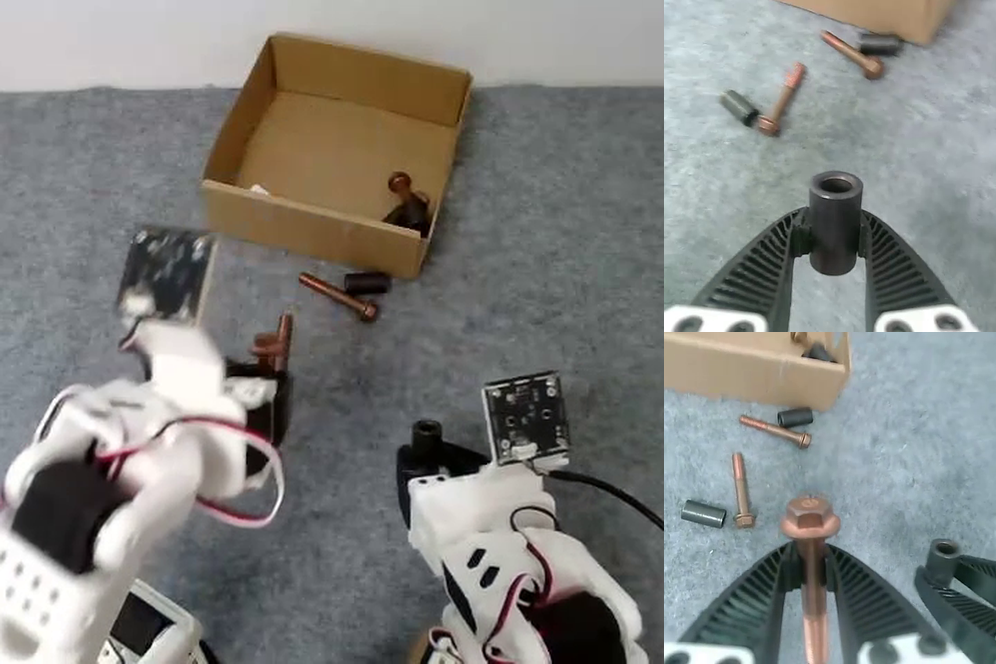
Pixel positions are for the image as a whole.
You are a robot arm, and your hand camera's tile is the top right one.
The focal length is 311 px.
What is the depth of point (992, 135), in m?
0.238
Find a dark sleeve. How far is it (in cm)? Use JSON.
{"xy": [835, 214], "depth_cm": 10.6}
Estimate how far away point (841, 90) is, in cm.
27.4
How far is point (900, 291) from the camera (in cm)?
8.6
